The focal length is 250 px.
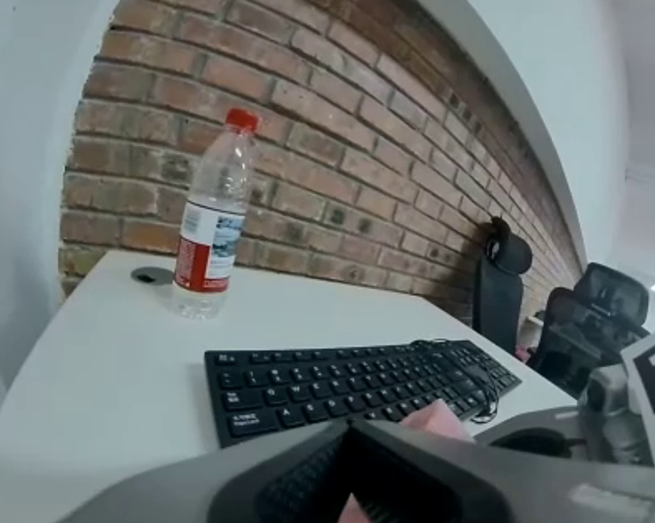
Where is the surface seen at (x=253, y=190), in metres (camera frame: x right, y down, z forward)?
(-0.135, -0.132, 0.452)

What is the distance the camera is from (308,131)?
46.4 centimetres

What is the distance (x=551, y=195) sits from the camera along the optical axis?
1.067 m

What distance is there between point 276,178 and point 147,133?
23.3 cm

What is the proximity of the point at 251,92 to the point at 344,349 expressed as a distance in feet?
1.442

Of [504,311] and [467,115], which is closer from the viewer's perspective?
[467,115]

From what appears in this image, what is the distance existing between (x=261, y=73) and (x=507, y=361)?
0.752 metres

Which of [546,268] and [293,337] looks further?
[546,268]

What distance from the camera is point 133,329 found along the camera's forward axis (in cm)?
21.0

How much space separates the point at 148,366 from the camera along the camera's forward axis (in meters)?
0.176

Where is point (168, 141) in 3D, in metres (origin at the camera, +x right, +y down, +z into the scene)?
(-0.255, -0.200, 0.362)

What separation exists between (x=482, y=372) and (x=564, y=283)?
256.3 cm

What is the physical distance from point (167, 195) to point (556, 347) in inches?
58.50

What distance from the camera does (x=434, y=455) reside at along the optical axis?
0.058 m

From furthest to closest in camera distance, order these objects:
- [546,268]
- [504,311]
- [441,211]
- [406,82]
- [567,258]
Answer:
1. [567,258]
2. [546,268]
3. [504,311]
4. [441,211]
5. [406,82]

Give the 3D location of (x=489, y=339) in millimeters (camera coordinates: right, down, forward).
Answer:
(513, 235, 673)

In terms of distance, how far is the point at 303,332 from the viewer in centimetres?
31.8

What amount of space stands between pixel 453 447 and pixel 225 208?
25.9 cm

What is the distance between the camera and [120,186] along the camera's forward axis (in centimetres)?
34.5

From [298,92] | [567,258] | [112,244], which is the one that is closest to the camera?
[112,244]

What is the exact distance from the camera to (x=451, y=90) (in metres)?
0.575

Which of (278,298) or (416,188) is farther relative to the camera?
(416,188)

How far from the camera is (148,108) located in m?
0.331
